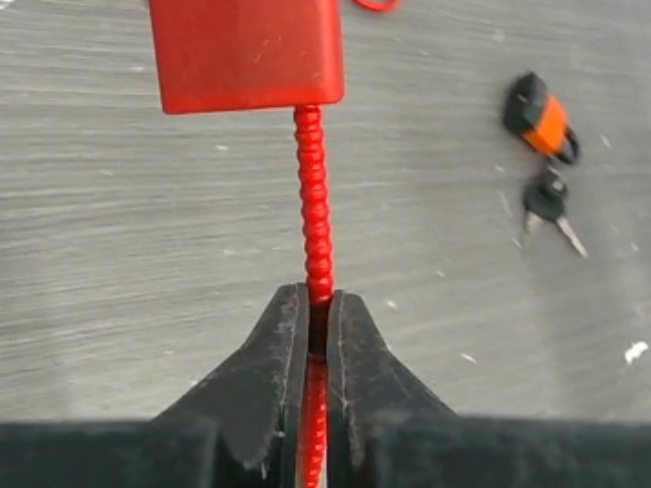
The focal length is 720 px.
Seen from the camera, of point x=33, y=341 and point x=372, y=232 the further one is point x=372, y=232.
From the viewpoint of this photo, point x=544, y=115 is 48.4 cm away.
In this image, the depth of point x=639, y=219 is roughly 56.3 cm.
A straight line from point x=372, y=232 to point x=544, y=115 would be 17.4 cm long.
